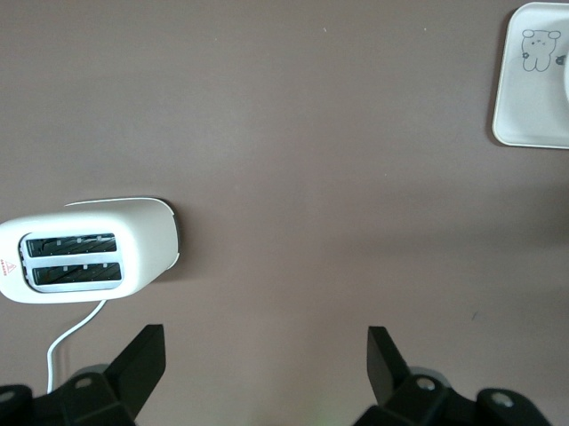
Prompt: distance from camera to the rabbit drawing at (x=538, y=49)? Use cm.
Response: 55.5

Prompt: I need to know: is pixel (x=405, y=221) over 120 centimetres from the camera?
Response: nope

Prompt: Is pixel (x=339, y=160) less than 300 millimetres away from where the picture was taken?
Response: nope

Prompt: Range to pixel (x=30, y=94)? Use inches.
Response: 23.4

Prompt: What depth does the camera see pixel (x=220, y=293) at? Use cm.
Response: 64.4

